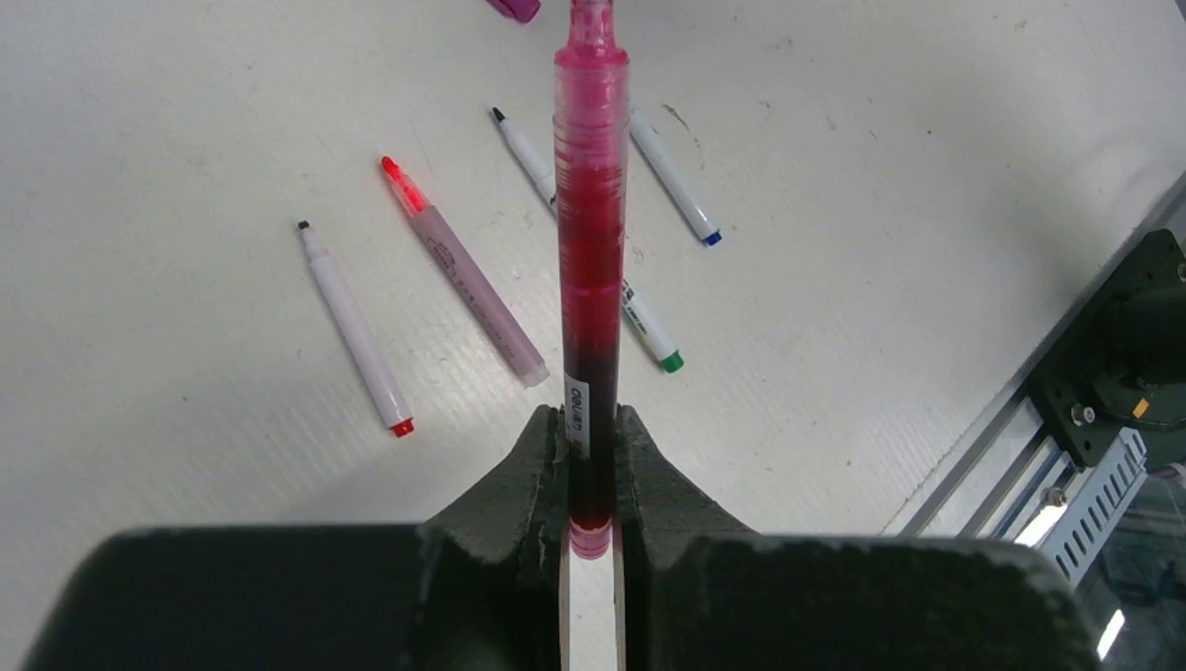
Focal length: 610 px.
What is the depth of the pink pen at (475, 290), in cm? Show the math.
Physical size: about 10.6 cm
Endpoints: (383, 160), (541, 382)
Size in pixels = sqrt((541 - 383)^2 + (382 - 160)^2) = 272 px
Depth = focal length * physical size / size in pixels = 610 * 10.6 / 272 = 23.8 cm
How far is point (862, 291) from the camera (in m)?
0.32
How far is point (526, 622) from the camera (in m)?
0.06
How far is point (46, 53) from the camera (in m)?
0.20
